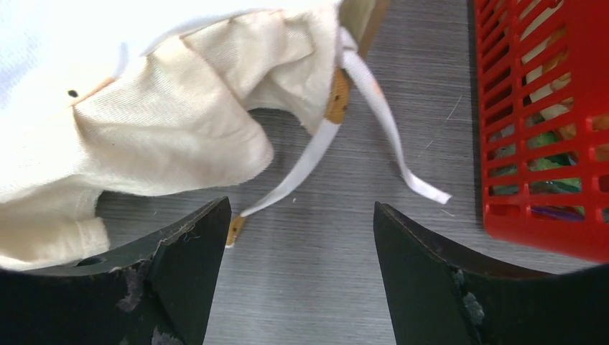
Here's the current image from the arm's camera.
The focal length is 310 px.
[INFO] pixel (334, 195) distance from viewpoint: 26 cm
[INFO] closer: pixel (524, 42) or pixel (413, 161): Pixel (524, 42)
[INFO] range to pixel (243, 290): 24 cm
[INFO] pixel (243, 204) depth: 26 cm
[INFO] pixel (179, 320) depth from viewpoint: 9 cm
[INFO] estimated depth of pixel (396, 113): 28 cm
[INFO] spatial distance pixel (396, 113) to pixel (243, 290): 20 cm
